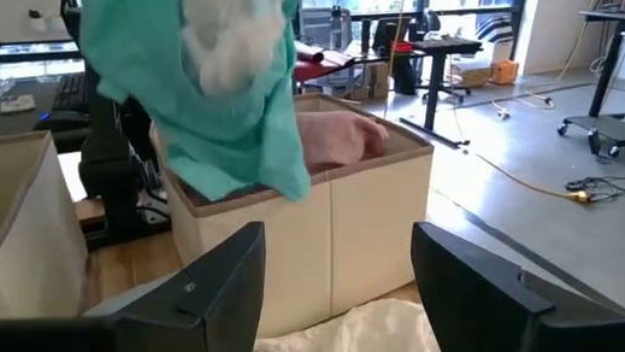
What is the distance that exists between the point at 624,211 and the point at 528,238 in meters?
0.75

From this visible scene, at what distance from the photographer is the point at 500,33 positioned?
4.83 m

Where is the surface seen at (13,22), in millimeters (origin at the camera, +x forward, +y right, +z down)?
(2487, -1946, -999)

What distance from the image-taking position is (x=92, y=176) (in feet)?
1.85

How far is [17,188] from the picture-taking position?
51.5 centimetres

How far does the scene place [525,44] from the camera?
193.05 inches

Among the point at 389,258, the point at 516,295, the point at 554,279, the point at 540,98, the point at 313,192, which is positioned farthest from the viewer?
the point at 540,98

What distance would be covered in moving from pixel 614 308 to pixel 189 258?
6.329 feet

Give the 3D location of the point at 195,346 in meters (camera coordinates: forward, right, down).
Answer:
(0.057, -0.017, 0.025)

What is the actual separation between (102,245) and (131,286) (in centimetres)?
12.8

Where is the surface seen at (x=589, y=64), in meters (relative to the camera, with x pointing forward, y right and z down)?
(5.315, 3.804, -1.531)

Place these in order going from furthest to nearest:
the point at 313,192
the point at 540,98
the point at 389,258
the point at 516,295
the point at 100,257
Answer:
1. the point at 540,98
2. the point at 100,257
3. the point at 389,258
4. the point at 313,192
5. the point at 516,295

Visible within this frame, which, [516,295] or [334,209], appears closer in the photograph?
[516,295]

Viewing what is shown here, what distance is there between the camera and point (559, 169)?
2.85 meters

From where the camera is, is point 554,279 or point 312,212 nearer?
point 312,212

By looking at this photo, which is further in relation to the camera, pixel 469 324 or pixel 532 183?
pixel 532 183

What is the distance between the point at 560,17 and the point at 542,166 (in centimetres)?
311.2

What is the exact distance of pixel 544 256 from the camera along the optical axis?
1987 mm

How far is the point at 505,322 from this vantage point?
6.6 centimetres

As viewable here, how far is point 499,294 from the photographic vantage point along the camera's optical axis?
6.8 centimetres

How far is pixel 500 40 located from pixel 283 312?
5.33 metres

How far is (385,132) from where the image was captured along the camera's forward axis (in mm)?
532

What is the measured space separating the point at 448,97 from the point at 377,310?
4.39 metres
